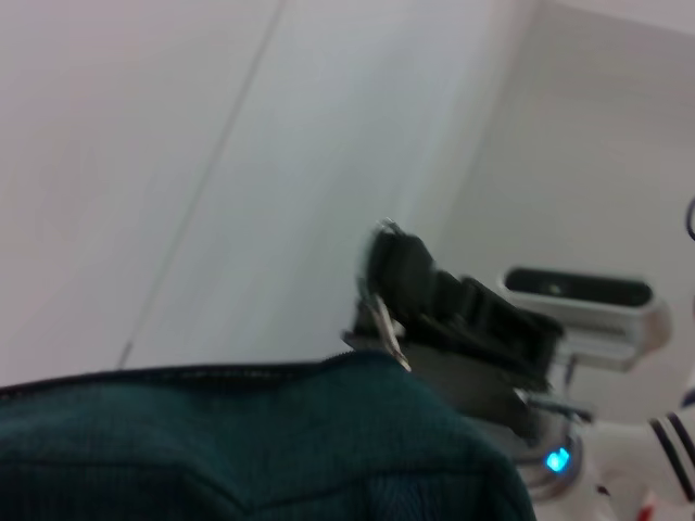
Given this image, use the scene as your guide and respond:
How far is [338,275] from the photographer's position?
102.3 centimetres

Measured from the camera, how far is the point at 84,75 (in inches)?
17.70

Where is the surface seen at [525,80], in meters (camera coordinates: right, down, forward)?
(0.425, -0.421, 1.535)

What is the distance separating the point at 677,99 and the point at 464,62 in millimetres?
608

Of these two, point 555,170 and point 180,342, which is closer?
point 180,342

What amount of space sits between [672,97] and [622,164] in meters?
0.189

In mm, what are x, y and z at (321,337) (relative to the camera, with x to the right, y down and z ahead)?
(-30, 120, 1069)

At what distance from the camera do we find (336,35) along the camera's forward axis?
2.418 feet

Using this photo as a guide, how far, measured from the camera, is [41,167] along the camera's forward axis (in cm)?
44.6

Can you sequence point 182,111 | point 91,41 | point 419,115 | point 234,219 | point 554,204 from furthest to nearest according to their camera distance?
point 554,204 > point 419,115 > point 234,219 > point 182,111 > point 91,41

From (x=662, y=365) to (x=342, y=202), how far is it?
3.018ft

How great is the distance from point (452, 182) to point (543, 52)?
15.86 inches

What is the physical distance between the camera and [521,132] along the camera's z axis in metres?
1.517

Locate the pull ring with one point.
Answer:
(381, 321)

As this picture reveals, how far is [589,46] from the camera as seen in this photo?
1.529 metres

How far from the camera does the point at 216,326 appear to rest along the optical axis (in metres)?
0.744

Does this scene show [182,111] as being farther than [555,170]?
No

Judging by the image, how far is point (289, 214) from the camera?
0.794 metres
